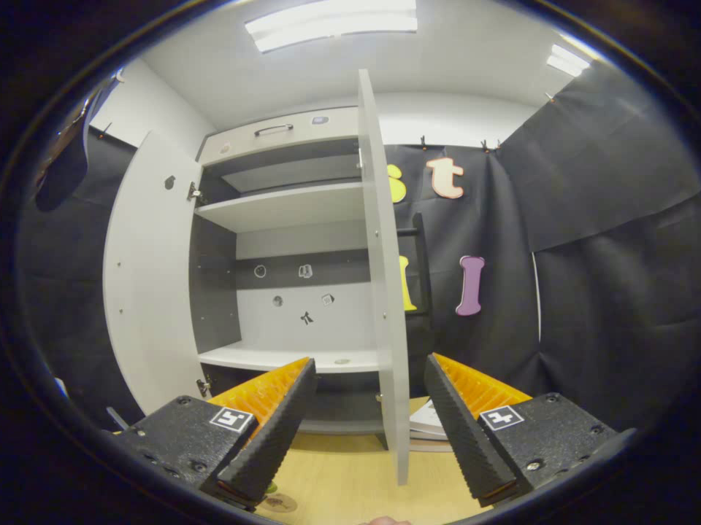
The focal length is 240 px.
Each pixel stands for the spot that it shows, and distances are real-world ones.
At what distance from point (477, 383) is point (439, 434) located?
0.672m

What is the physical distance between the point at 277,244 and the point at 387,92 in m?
1.495

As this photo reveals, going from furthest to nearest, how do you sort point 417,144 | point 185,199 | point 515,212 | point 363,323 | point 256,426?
1. point 417,144
2. point 515,212
3. point 363,323
4. point 185,199
5. point 256,426

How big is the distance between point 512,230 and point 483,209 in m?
0.179

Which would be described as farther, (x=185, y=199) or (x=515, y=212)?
(x=515, y=212)

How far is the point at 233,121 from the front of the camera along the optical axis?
1595 mm

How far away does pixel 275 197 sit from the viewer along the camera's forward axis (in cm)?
54.4

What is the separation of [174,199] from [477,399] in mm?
683

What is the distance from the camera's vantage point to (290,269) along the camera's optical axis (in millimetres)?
772

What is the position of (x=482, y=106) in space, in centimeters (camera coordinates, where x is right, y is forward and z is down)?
(92.3, 113.3, -131.0)

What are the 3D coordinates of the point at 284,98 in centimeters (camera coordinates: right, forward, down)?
(-56.9, 141.8, -151.9)

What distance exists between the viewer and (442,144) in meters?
1.113

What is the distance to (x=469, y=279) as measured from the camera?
0.914m

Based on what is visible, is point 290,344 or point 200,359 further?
point 290,344

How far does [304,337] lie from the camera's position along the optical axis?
2.418 feet

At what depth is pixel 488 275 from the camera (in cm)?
90.1

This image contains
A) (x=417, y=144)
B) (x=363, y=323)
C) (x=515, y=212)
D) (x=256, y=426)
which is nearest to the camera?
(x=256, y=426)

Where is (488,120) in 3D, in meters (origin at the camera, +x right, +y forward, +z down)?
(0.907, 1.100, -1.106)

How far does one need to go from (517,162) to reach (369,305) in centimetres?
105.4

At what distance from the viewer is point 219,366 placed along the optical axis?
1.919ft

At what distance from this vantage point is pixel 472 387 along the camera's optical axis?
0.091 metres

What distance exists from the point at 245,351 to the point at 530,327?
115.9 centimetres

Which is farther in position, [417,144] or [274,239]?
[417,144]
